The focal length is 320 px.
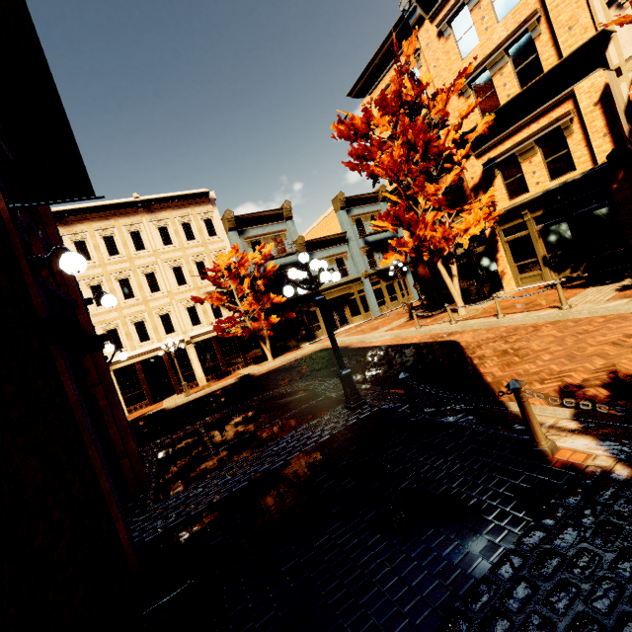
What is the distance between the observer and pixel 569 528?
2602 mm

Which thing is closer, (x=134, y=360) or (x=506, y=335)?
(x=506, y=335)

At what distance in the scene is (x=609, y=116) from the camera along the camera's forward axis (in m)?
11.1

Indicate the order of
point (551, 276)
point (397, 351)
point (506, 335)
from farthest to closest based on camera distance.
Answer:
point (551, 276) → point (397, 351) → point (506, 335)

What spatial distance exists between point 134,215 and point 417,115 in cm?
1865

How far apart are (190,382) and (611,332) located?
21.7 metres

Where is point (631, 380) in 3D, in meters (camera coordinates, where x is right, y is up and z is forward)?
(4.68, -0.96, 4.68)

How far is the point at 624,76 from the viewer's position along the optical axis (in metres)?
10.9

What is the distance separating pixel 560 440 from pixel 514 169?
49.1 feet

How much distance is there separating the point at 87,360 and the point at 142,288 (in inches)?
652

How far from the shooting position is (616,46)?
35.5 ft

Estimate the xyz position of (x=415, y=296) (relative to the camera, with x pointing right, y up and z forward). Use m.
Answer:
(9.60, 1.86, 30.56)

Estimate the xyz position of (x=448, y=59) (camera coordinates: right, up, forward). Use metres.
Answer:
(6.47, 12.49, 15.40)

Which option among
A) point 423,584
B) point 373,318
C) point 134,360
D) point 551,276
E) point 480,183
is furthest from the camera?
point 373,318

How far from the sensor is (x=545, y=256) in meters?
14.4

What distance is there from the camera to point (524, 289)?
597 inches

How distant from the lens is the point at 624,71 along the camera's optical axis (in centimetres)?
1084

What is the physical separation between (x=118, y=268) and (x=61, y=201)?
62.5 ft

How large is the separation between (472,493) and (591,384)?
3.18 m

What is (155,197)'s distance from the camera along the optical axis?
71.3 feet

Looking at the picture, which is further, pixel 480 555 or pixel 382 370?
pixel 382 370

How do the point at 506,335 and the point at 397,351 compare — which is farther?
the point at 397,351

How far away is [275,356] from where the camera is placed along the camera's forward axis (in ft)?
78.3
